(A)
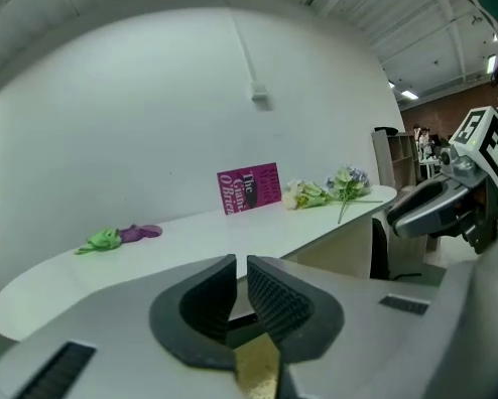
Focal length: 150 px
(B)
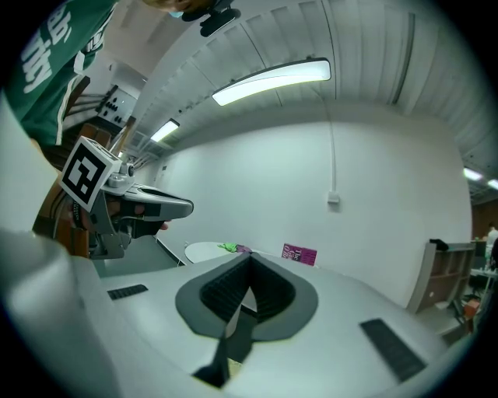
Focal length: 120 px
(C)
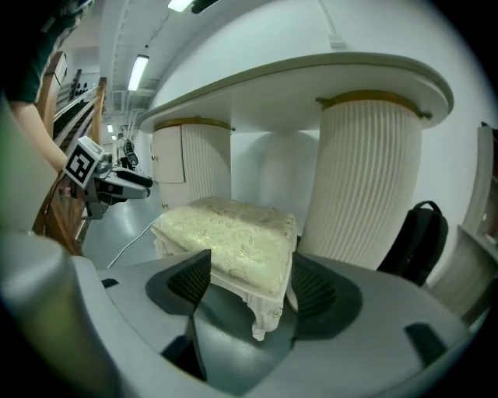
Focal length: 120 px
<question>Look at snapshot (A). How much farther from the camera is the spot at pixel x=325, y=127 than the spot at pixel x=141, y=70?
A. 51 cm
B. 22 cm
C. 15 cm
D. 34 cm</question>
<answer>D</answer>
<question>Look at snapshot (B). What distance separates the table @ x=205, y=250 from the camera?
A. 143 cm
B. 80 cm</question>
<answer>B</answer>
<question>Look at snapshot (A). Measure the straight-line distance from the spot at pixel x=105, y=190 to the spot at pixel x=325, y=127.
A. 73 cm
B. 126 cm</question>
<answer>B</answer>
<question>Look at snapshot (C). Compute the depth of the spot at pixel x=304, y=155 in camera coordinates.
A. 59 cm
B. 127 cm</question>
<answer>A</answer>
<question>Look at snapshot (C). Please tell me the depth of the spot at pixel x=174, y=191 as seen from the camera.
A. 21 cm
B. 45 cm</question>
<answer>B</answer>
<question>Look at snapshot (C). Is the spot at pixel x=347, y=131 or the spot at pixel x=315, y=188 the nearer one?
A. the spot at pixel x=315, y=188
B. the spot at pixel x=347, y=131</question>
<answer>B</answer>
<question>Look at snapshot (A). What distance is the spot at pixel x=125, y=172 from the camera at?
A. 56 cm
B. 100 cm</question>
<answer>A</answer>
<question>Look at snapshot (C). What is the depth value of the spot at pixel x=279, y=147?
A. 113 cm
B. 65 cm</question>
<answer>B</answer>
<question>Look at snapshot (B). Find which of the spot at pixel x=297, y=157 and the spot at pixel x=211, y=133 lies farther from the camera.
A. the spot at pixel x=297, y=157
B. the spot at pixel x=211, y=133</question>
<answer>B</answer>
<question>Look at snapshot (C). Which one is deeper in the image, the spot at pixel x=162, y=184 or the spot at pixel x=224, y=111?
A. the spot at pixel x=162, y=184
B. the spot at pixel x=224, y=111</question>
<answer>A</answer>
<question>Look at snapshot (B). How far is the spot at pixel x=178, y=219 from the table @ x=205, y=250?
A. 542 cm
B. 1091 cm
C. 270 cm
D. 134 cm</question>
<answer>D</answer>
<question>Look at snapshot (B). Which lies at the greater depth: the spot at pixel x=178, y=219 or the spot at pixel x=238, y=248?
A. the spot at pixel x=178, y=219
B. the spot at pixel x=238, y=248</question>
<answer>A</answer>
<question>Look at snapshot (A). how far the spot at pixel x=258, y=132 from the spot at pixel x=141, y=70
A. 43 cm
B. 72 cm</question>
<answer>B</answer>
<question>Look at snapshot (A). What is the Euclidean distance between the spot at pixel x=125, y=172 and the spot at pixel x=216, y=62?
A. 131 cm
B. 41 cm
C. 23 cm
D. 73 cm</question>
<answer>D</answer>
